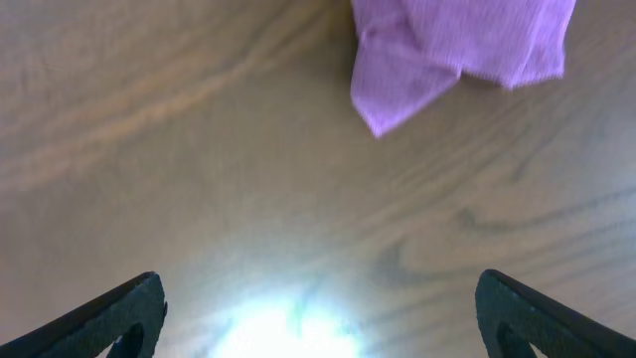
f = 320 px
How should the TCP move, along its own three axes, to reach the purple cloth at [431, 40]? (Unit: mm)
89 millimetres to the right, 65 millimetres up and 200 millimetres forward, gripper frame.
